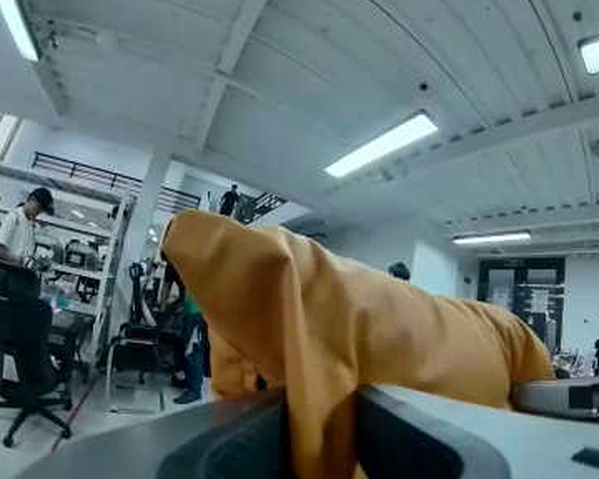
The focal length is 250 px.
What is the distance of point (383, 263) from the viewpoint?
418.6cm

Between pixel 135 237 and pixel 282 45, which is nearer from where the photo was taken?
pixel 282 45

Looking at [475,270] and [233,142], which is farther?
[475,270]

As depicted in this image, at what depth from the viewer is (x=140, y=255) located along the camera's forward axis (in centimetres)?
276.2

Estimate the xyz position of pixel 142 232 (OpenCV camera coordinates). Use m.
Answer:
(-1.867, -0.118, 2.797)

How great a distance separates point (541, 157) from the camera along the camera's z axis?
6.051 feet

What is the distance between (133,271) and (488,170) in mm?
4099

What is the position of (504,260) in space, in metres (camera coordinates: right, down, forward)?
(4.454, 0.361, 4.416)

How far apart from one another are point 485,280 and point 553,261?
1.529 meters

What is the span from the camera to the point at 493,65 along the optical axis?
127.8 cm

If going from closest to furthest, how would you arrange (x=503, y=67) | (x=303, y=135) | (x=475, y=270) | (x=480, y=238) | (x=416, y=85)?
1. (x=503, y=67)
2. (x=416, y=85)
3. (x=303, y=135)
4. (x=480, y=238)
5. (x=475, y=270)

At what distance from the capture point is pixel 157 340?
1859mm

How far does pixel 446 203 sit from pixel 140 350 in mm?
4155

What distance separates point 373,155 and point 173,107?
7.130 ft

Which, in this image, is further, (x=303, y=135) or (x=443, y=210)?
(x=443, y=210)

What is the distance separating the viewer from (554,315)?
331.1 centimetres

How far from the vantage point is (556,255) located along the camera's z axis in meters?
3.499

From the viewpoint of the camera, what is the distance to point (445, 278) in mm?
4090

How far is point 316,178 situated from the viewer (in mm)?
3648

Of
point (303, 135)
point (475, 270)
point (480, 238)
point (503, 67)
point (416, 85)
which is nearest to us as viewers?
point (503, 67)

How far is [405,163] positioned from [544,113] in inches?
58.54

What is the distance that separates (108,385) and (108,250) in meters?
1.257

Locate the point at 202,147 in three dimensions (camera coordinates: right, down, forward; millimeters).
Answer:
(-1190, -1132, 2963)
